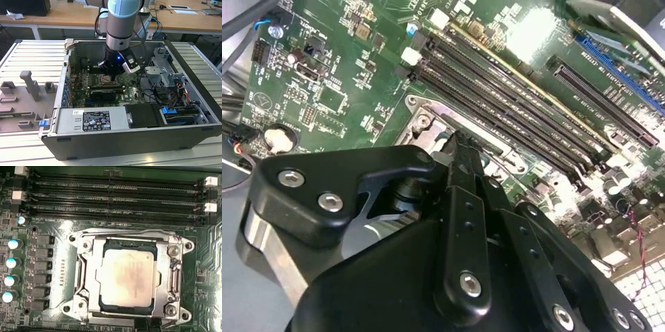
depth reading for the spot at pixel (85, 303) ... 19.6 centimetres
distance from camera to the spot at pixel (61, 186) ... 20.3 centimetres
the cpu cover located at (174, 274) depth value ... 19.1 centimetres
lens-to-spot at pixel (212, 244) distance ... 19.5 centimetres
